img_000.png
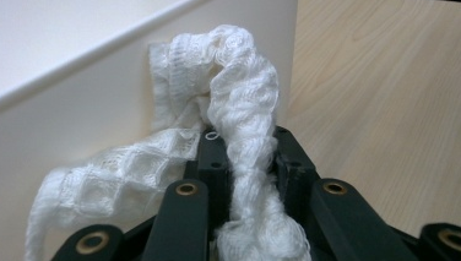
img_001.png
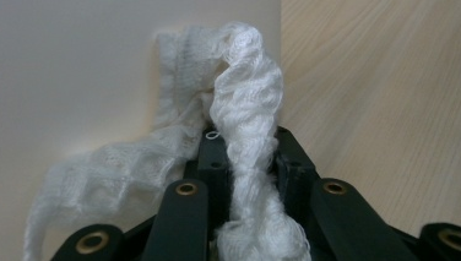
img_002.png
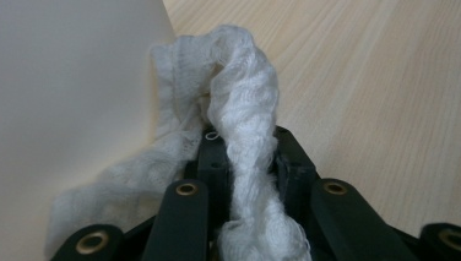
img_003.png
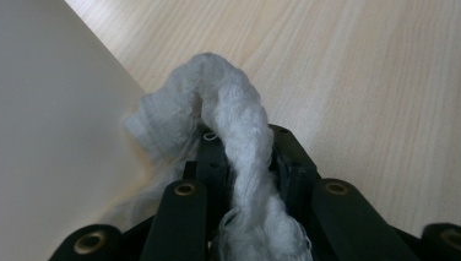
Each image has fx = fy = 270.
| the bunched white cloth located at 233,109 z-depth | 8.9 centimeters |
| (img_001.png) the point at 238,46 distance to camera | 9.2 centimeters |
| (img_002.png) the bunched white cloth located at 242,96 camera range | 9.0 centimeters |
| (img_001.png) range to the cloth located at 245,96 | 9.1 centimeters |
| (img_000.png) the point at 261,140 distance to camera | 8.6 centimeters |
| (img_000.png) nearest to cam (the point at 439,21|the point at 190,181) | The point at 190,181 |
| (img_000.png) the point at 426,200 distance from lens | 18.2 centimeters |
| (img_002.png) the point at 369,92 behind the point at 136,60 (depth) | 6.2 centimeters |
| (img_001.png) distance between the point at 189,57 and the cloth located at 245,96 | 2.5 centimeters |
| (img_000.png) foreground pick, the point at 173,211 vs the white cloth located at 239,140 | The point at 173,211 |
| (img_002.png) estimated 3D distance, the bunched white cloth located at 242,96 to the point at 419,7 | 18.7 centimeters |
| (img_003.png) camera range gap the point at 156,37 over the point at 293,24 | 3.8 centimeters |
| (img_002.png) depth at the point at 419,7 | 19.5 centimeters |
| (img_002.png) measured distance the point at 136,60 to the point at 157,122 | 2.8 centimeters |
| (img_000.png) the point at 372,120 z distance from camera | 23.2 centimeters |
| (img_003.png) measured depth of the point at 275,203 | 8.0 centimeters |
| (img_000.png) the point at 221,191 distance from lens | 7.8 centimeters |
